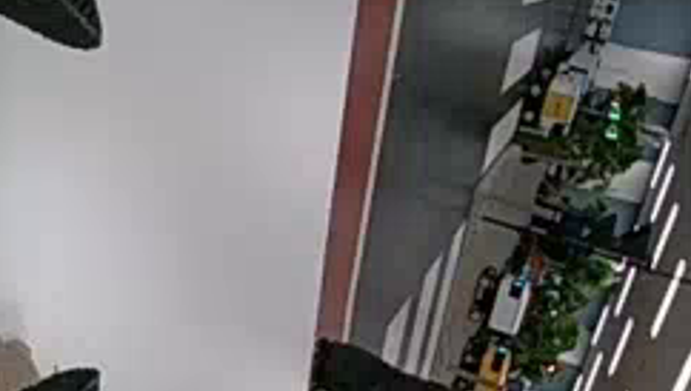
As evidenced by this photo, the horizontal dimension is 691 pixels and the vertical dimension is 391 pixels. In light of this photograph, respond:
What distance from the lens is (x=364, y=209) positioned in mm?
3593

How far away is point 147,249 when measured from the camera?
406 mm

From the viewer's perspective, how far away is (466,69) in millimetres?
4809

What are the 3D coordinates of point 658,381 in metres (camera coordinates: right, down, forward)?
(3.647, 2.169, 7.108)

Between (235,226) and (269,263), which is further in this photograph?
(269,263)

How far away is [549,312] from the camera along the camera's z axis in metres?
9.00

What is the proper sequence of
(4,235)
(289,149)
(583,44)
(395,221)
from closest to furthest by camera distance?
(4,235) → (289,149) → (395,221) → (583,44)

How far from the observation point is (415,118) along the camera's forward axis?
3.97 meters

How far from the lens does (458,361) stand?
8.30 m

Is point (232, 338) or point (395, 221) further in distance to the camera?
point (395, 221)

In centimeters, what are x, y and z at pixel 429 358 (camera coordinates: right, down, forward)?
(89.8, 173.9, 655.9)

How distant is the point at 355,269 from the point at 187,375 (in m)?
3.26

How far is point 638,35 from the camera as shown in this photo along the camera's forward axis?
977.6cm

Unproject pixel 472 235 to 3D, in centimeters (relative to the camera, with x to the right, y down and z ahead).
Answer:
(140.0, 44.4, 681.5)

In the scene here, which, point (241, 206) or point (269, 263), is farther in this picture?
point (269, 263)

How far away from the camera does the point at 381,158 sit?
3.59m

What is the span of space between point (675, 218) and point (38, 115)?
383.82 inches

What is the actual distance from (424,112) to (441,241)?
1.77 metres

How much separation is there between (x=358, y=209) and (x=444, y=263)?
8.588 feet

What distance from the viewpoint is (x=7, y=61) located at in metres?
0.28

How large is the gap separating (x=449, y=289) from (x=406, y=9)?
3.86 m

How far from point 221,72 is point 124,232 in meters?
0.13

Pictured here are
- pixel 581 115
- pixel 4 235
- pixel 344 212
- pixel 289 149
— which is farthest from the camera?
pixel 581 115
